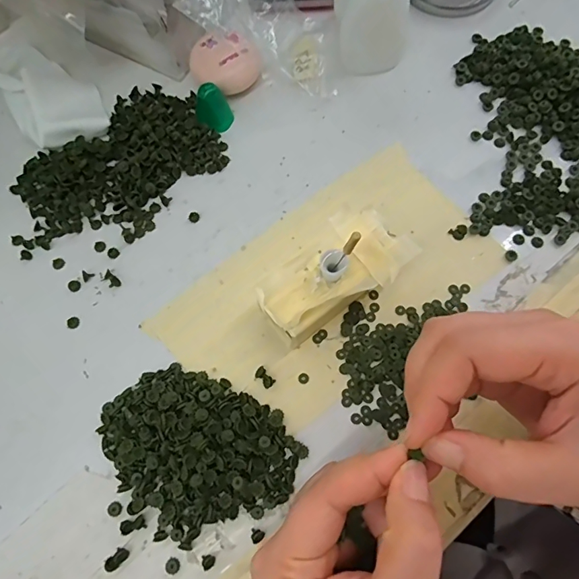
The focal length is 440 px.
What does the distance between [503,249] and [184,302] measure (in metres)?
0.200

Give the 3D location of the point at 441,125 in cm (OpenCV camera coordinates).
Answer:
(10.6, -11.4, 30.4)

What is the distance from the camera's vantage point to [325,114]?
30.5 cm

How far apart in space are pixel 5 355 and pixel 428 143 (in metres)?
0.302

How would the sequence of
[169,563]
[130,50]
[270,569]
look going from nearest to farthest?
1. [270,569]
2. [169,563]
3. [130,50]

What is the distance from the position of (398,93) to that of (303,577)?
295mm

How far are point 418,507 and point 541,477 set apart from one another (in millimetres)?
46

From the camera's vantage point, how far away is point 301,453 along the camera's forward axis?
9.32 inches

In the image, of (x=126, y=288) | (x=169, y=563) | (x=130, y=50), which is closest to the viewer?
(x=169, y=563)

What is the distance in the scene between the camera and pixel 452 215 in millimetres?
281

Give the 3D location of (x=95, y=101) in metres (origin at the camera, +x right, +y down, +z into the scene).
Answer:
(-0.136, -0.132, 0.309)

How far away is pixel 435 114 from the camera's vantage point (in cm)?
30.7

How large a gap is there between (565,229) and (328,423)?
0.190 meters

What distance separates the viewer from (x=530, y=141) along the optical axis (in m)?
0.294

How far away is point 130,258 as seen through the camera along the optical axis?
0.277 meters

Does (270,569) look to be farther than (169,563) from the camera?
No

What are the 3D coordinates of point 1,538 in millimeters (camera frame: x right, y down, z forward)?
(-152, 132, 232)

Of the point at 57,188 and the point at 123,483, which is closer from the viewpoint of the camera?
the point at 123,483

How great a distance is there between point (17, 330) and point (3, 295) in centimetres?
2.6

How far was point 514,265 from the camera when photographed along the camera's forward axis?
0.270 m

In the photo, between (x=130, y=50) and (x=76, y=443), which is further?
(x=130, y=50)

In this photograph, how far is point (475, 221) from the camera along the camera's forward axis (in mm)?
278

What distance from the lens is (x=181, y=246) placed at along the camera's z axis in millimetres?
280
